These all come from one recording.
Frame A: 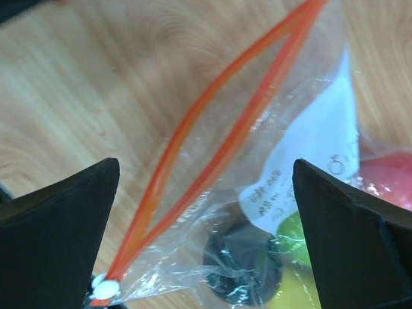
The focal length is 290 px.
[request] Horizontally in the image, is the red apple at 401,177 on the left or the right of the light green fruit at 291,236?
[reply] right
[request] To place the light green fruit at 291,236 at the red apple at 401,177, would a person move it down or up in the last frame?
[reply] up
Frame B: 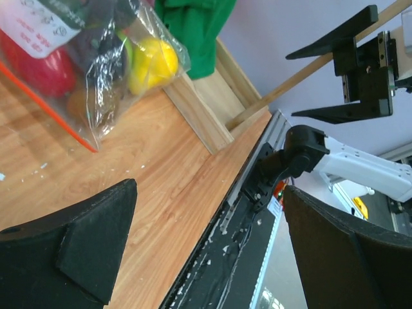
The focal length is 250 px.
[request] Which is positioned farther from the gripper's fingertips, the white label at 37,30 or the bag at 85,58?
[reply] the white label
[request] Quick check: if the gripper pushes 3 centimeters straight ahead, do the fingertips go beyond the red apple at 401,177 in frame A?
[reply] no
